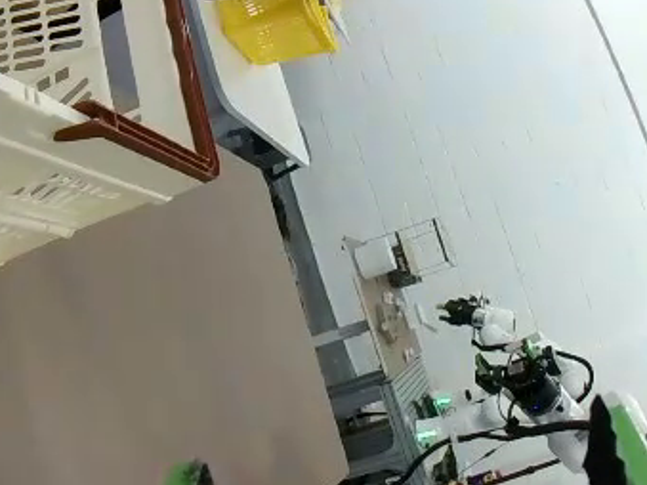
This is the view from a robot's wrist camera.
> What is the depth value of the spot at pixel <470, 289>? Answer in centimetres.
The depth is 439.9 cm.
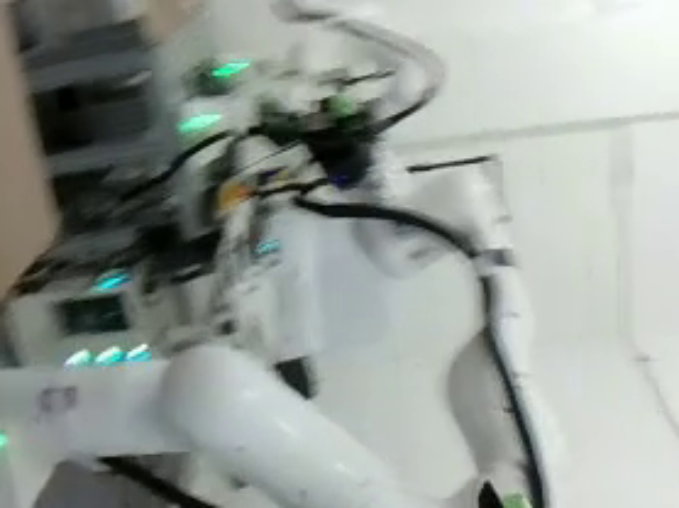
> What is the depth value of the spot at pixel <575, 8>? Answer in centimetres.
The depth is 397.8 cm.
